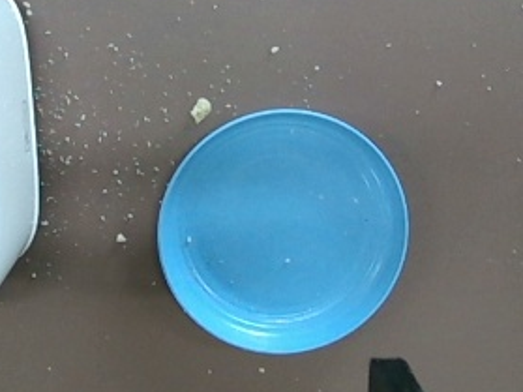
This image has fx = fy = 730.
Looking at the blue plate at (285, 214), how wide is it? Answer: 19.6 centimeters
